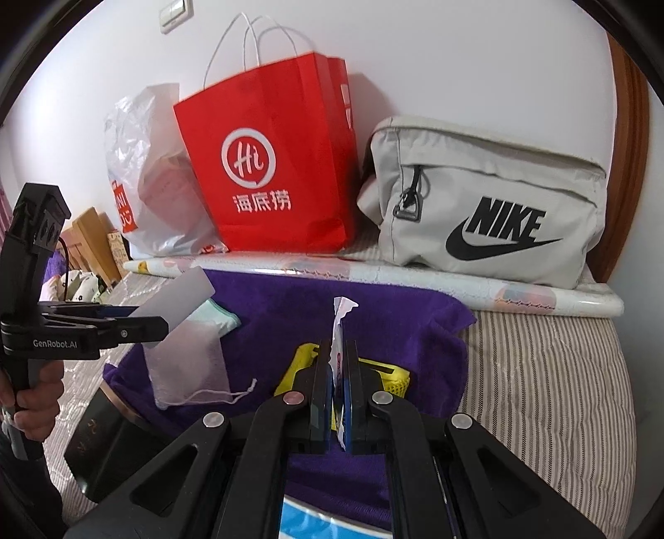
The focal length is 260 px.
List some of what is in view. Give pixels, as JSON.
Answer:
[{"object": "small packet", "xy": [339, 328]}]

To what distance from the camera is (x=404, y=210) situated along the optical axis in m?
0.272

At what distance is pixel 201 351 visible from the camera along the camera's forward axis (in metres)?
0.224

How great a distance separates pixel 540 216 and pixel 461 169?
10.3 cm

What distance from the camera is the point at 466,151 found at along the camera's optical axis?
0.731 ft

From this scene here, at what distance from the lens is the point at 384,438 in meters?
0.062

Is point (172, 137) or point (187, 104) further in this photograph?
point (172, 137)

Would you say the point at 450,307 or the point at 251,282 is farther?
the point at 251,282

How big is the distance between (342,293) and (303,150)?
0.562ft

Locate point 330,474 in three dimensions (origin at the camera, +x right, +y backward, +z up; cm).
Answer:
(-0.5, -15.6, -14.8)

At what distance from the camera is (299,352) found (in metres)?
0.217

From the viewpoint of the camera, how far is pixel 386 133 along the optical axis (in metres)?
0.259

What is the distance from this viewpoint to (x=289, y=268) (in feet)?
0.983

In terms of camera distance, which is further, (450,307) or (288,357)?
(288,357)

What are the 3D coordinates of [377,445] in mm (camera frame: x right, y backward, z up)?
(11, -62, -47)

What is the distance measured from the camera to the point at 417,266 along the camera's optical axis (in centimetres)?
28.6

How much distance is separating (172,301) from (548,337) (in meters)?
0.383

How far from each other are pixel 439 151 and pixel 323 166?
134mm
